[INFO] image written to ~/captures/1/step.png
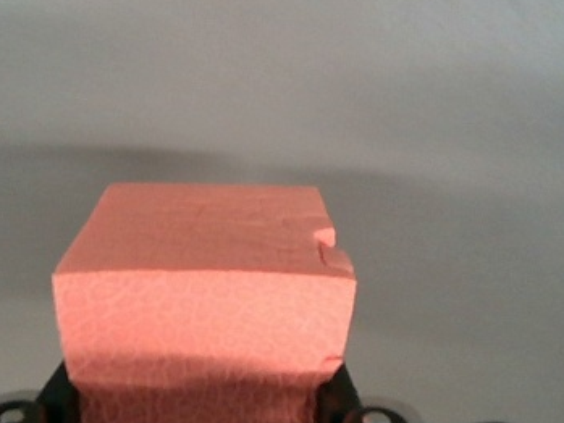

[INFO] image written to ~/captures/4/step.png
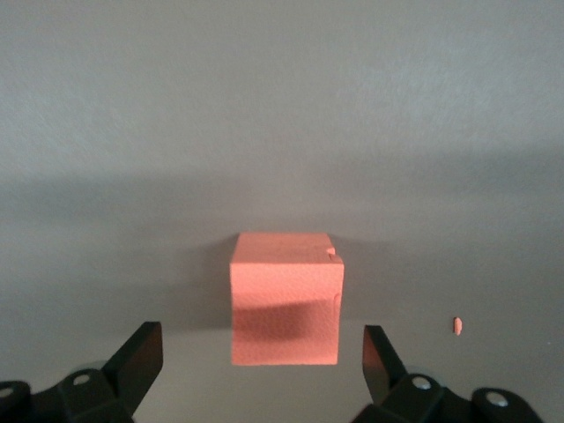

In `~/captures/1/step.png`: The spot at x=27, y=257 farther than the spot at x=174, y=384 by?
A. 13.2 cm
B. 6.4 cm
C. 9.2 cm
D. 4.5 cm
A

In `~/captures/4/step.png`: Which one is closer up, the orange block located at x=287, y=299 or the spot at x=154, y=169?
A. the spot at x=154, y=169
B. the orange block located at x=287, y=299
B

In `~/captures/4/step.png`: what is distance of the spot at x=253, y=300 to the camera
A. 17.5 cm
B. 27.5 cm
A

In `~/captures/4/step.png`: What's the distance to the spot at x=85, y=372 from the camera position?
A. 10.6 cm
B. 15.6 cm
A

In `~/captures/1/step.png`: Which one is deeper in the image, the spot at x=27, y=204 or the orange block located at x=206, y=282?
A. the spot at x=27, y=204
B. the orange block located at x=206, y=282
A

